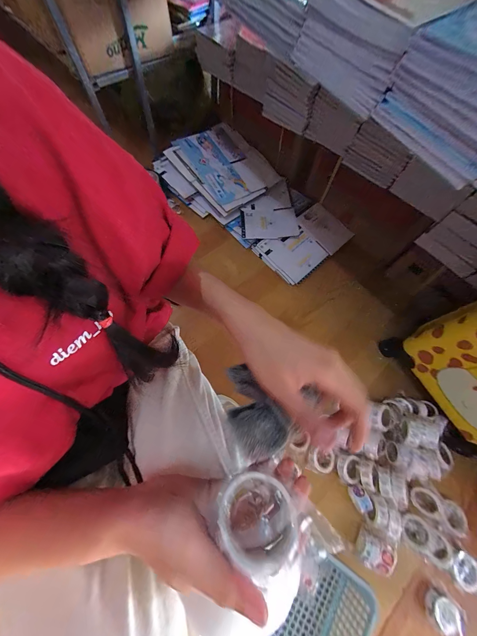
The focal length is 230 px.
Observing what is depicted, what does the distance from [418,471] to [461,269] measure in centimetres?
50.8

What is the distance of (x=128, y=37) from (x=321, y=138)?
0.62 meters

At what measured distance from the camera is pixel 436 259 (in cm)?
63.3

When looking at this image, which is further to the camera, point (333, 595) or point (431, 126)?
point (333, 595)

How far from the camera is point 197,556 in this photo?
0.14m

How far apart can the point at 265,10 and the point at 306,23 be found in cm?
7.3

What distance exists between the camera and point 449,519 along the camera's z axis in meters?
0.53

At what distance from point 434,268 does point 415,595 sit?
78.1cm

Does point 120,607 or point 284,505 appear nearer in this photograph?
point 284,505

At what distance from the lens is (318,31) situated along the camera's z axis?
11.81 inches

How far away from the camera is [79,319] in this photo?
0.615ft

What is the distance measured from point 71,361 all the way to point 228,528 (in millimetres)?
180

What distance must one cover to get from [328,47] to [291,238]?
1.642 feet

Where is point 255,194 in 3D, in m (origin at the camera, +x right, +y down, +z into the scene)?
(0.061, -0.447, 0.840)

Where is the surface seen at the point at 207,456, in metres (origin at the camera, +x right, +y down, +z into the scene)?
(-0.034, 0.151, 0.251)

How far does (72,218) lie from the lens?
15.9cm

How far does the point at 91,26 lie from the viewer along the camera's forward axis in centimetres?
64.9

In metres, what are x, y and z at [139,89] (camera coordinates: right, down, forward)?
(-0.318, -0.737, 0.744)

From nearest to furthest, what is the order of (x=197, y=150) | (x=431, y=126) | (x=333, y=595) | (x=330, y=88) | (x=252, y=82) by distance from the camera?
(x=431, y=126) < (x=330, y=88) < (x=333, y=595) < (x=252, y=82) < (x=197, y=150)

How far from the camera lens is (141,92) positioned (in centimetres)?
75.0

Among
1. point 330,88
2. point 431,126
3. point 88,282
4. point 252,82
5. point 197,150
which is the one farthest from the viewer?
point 197,150

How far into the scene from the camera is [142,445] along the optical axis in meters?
0.26

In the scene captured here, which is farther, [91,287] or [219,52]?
[219,52]
